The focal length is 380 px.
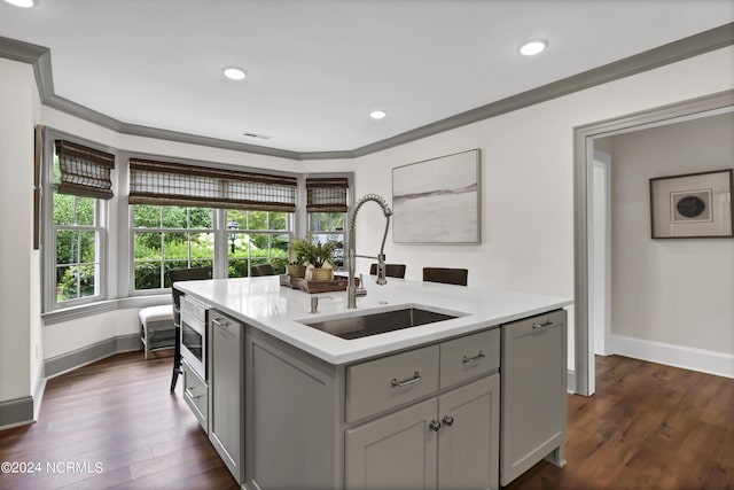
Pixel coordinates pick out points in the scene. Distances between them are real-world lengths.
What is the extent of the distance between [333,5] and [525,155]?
209 centimetres

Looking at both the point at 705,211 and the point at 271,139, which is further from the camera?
the point at 271,139

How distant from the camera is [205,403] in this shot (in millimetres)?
2098

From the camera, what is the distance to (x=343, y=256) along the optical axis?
5480 millimetres

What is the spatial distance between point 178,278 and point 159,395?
2.99 ft

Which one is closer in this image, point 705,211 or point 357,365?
point 357,365

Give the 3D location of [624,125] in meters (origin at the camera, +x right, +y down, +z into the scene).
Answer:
(1.86, -0.86, 2.72)

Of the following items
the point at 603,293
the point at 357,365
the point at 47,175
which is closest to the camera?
the point at 357,365

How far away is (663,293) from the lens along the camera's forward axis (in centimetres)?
370

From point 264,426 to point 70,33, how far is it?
2.63 meters

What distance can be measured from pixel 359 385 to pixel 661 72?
2916 mm

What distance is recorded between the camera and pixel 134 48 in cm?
250

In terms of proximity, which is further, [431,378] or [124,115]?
[124,115]

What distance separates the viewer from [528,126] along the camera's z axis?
3297mm

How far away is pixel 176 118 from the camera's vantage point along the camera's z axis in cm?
393

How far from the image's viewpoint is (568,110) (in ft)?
9.91

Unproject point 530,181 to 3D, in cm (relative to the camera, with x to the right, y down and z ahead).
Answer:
(143, -55, 329)

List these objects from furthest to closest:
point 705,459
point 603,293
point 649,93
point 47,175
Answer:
point 603,293
point 47,175
point 649,93
point 705,459

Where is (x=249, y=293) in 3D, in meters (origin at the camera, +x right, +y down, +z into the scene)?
(-0.69, 0.28, 2.21)

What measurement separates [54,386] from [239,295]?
2.31 meters

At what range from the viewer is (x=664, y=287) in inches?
145

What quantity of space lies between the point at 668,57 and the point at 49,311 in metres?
5.22

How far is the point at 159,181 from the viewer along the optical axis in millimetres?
4359
